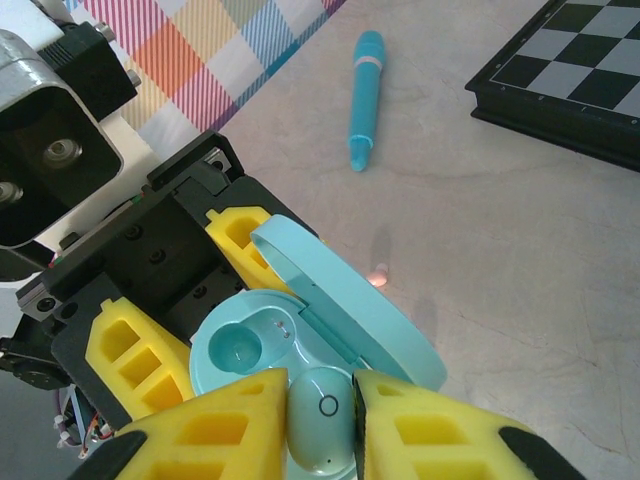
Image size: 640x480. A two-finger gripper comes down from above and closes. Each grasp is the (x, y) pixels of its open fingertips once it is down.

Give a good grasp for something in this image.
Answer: [[346, 105], [394, 95]]

